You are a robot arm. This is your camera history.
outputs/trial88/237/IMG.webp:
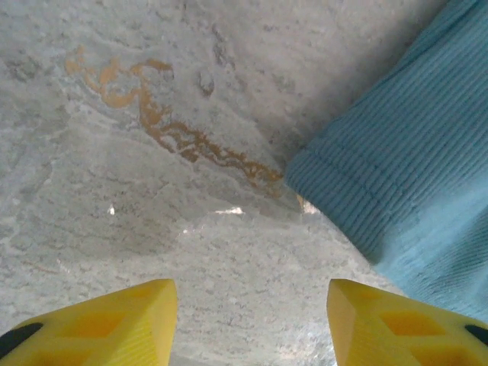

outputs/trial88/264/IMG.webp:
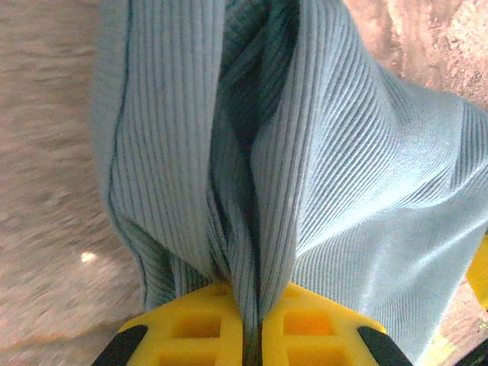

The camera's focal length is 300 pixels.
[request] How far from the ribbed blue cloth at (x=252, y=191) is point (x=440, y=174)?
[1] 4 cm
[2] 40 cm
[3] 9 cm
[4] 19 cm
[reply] 3
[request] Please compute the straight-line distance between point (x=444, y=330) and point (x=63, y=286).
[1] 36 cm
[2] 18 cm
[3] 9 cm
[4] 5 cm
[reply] 1
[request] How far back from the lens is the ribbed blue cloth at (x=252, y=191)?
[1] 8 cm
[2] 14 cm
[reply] 1
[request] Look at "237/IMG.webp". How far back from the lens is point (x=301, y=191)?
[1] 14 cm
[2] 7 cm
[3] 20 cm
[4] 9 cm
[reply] 4
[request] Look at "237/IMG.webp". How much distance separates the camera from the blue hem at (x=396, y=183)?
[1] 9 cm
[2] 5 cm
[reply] 1
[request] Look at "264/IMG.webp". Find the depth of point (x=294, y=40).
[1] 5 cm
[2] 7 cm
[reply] 2
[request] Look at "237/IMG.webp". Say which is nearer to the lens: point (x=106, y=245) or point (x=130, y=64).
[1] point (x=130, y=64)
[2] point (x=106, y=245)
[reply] 1
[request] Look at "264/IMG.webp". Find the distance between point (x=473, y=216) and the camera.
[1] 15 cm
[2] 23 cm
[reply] 1
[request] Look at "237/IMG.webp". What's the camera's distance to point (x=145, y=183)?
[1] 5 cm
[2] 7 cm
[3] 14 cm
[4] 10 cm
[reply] 4
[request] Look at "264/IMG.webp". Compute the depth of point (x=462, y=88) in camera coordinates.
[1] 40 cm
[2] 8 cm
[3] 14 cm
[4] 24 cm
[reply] 3
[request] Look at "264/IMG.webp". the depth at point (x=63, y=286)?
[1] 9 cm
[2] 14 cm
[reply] 1
